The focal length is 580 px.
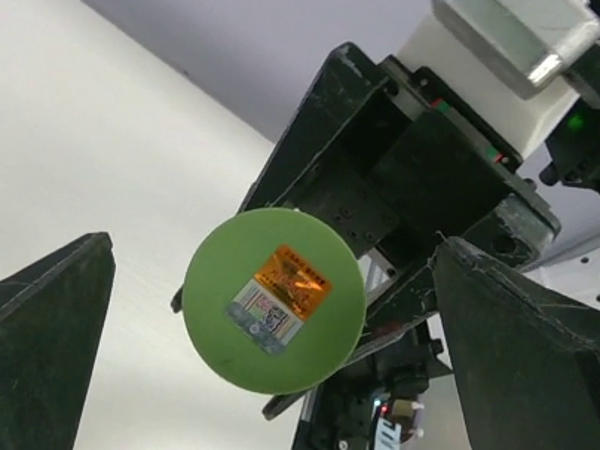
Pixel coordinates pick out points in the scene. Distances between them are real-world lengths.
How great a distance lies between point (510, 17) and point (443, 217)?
3.30 inches

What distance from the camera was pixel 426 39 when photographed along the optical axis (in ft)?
0.671

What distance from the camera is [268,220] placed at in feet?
0.534

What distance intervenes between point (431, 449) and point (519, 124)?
596 millimetres

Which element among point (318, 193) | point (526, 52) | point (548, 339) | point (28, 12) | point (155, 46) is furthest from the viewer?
point (155, 46)

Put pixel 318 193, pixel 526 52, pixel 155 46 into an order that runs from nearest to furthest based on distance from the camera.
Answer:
1. pixel 526 52
2. pixel 318 193
3. pixel 155 46

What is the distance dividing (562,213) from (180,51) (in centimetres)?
60.4

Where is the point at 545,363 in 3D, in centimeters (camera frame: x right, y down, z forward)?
(3.7, 2.1, 9.1)

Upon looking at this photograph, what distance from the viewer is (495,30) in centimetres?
15.6

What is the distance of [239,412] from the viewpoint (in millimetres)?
585

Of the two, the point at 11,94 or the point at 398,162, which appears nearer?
the point at 398,162

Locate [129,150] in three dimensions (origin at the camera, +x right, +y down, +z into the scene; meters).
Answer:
(-0.194, -0.085, 0.648)

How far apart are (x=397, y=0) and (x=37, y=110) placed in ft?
1.435

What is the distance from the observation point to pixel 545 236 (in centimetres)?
19.5

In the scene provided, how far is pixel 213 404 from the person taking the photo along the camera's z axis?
571 mm

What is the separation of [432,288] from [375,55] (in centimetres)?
59.4

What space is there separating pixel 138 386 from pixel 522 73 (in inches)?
18.53

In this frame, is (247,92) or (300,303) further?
(247,92)

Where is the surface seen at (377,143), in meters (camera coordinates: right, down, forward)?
(0.031, -0.033, 0.234)

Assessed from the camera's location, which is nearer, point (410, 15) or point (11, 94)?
point (11, 94)

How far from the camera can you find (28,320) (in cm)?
9.8

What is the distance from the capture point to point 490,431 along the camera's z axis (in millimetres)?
114

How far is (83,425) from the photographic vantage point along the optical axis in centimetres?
49.1
